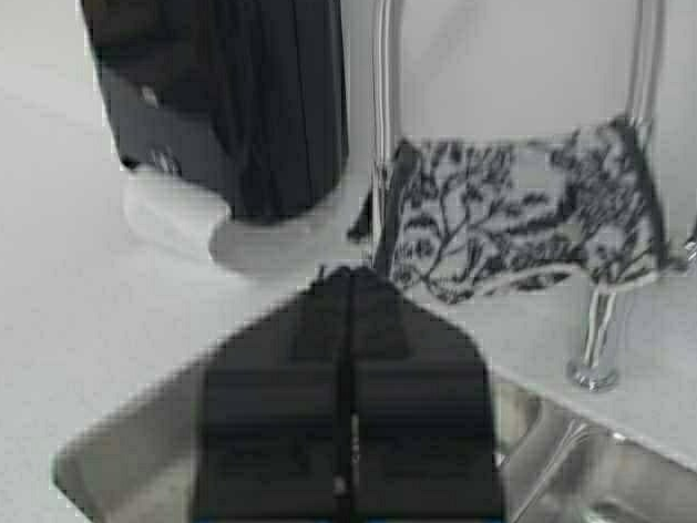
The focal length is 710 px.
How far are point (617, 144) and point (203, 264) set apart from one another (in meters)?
0.542

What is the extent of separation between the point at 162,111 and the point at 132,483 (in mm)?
390

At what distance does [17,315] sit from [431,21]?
22.64 inches

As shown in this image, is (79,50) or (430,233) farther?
(79,50)

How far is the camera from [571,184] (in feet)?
1.821

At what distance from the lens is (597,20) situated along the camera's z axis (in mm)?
585

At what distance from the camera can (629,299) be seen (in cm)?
64.6

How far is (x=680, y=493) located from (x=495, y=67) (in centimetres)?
42.6

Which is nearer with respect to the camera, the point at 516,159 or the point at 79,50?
the point at 516,159

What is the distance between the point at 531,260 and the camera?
1.997 ft

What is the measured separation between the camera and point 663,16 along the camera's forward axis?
0.492 m

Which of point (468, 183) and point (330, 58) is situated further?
point (330, 58)

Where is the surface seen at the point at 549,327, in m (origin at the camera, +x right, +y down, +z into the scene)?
(0.214, 0.071, 0.756)

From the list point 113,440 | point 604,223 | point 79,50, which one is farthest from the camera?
point 79,50

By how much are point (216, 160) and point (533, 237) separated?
0.353m

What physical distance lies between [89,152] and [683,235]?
37.11 inches

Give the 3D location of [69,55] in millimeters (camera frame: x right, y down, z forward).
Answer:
(-496, -366, 1276)

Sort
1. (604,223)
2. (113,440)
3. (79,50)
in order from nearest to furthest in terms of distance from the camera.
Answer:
(604,223) < (113,440) < (79,50)

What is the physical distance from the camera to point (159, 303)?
84.4 centimetres

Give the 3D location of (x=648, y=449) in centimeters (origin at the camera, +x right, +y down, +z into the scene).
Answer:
(26.8, 16.9, 62.9)

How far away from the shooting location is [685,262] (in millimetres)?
556

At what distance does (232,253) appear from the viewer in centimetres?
84.9

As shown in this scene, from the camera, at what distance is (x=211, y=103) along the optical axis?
72.5 centimetres
